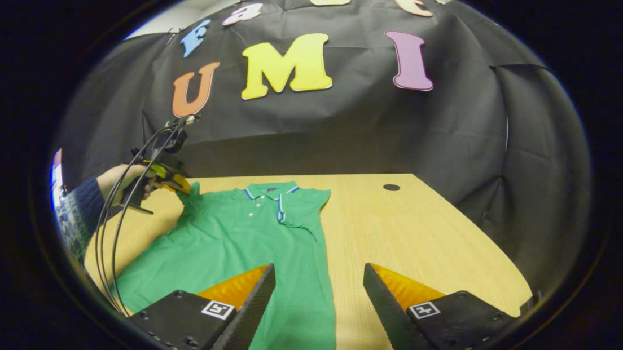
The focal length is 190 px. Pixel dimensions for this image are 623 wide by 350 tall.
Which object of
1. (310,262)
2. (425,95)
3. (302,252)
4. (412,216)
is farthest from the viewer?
(425,95)

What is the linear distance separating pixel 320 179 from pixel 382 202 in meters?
0.249

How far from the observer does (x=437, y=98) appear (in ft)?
1.542

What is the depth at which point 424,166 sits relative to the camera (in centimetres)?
58.4

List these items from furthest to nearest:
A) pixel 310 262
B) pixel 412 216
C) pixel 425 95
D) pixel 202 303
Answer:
pixel 425 95 → pixel 412 216 → pixel 310 262 → pixel 202 303

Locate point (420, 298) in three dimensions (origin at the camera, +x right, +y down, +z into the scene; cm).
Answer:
(6.5, 8.3, 6.7)

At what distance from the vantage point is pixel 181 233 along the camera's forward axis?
0.320 m

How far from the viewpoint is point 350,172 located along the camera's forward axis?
2.170 feet

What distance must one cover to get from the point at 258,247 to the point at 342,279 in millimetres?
163

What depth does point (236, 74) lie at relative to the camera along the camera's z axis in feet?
1.917

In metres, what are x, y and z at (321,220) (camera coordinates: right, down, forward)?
(0.022, 0.112, 0.381)

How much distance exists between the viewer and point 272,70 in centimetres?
56.2

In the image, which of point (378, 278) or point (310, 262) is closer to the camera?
point (378, 278)

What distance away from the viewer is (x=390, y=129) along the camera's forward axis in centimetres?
56.3

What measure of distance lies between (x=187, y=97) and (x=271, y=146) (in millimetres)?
543

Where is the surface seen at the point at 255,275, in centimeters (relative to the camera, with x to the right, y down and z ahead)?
(-4.5, 8.7, 11.5)

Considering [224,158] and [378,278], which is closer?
[378,278]

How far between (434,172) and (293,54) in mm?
733

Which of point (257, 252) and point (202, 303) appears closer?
point (202, 303)

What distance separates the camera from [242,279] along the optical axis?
106mm

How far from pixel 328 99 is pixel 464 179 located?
608mm

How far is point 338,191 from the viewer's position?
0.523 metres

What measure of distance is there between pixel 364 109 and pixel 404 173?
31.5cm
